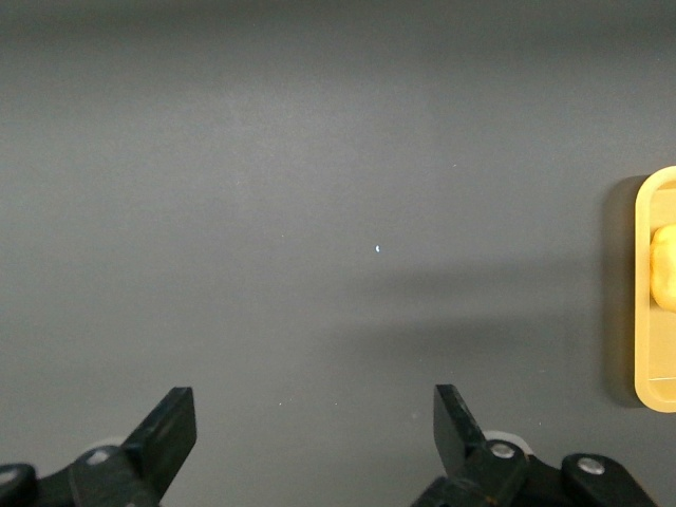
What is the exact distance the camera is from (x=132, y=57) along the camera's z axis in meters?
0.435

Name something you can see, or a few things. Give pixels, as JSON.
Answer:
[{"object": "potato", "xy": [664, 269]}]

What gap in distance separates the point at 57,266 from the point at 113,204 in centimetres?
10.3

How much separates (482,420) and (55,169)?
567 mm

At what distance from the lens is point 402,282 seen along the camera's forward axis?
17.99 inches

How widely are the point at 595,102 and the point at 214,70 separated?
40.0 centimetres

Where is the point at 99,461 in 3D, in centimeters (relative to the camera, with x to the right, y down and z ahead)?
(-6.1, 5.2, 10.3)

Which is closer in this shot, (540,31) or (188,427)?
(188,427)

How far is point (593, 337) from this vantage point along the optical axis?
457 millimetres

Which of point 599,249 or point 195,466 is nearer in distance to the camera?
point 599,249

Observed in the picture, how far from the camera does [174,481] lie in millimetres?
506

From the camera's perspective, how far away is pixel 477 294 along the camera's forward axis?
45.5 centimetres

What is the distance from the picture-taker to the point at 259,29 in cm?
42.6

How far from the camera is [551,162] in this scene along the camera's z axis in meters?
0.431

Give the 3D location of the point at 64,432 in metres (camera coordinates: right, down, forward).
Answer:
(-0.342, 0.216, 0.503)

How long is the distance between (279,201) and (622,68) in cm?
38.1

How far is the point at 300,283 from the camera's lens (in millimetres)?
462

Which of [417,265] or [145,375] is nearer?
[417,265]
